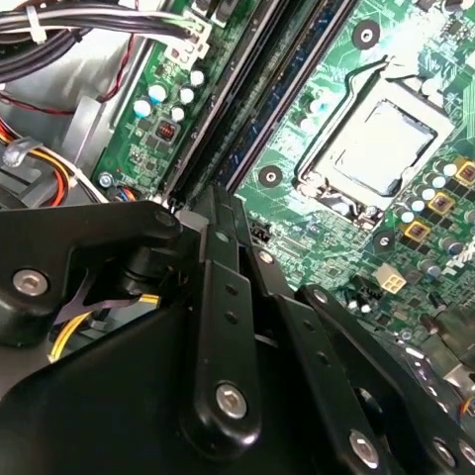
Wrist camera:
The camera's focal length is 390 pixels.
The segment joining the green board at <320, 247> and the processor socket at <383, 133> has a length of 6.9 cm.
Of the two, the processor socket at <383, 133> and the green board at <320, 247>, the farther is the green board.
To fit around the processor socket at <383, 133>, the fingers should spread 5.2 cm.
